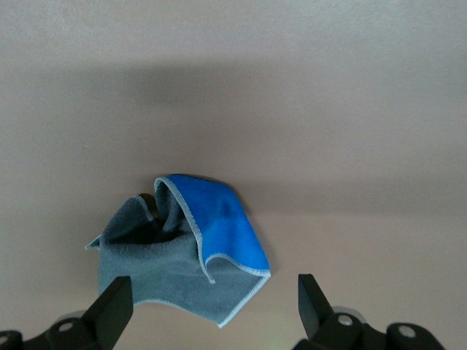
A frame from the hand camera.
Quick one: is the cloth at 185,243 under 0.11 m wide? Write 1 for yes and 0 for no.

0

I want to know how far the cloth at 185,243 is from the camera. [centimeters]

23.8 cm

